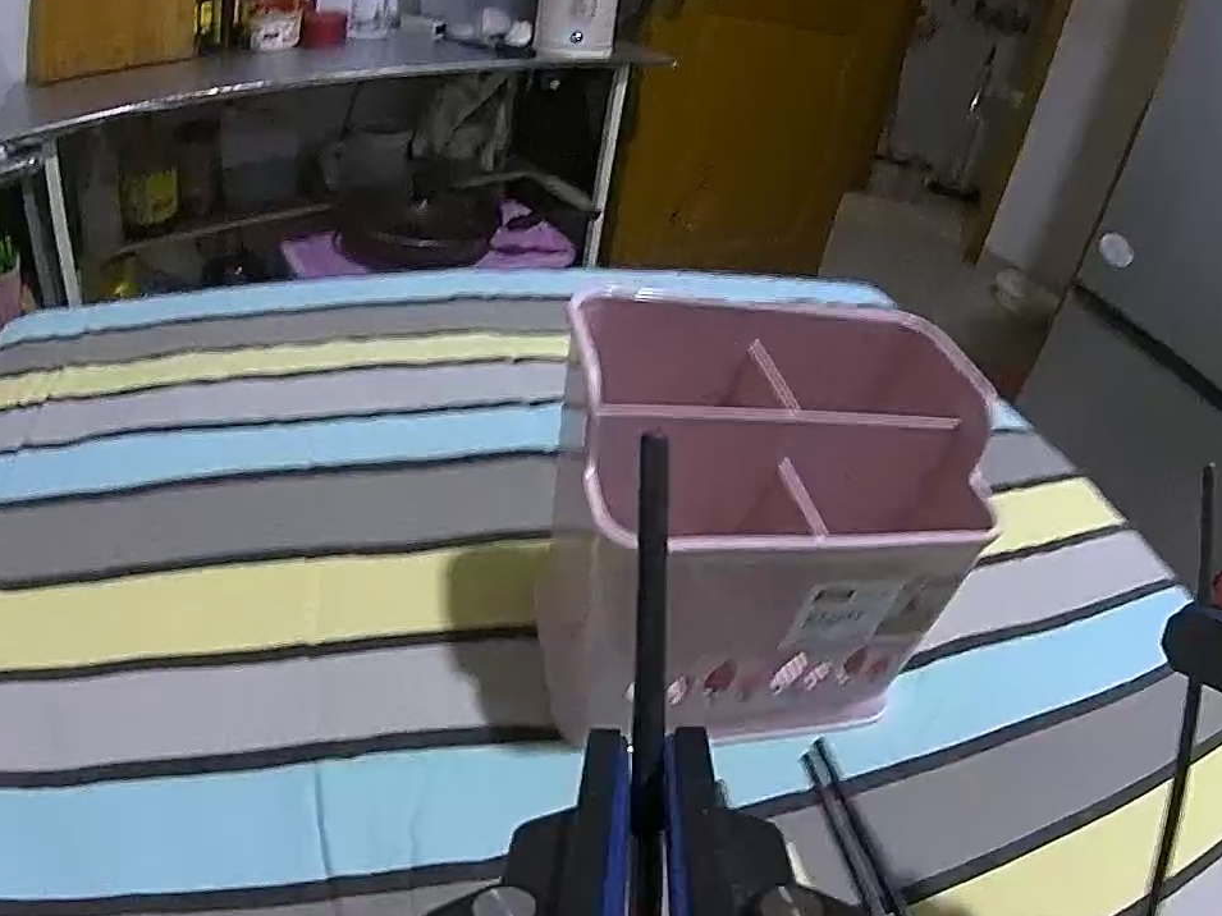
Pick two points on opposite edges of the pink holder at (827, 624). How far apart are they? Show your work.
Real size: about 16.6 cm
Opposite edges: (756, 733), (782, 305)
Apparent size = sqrt((782 - 756)^2 + (733 - 305)^2) = 429 px
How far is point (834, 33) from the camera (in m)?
1.59
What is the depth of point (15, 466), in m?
0.32
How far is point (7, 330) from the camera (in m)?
0.44
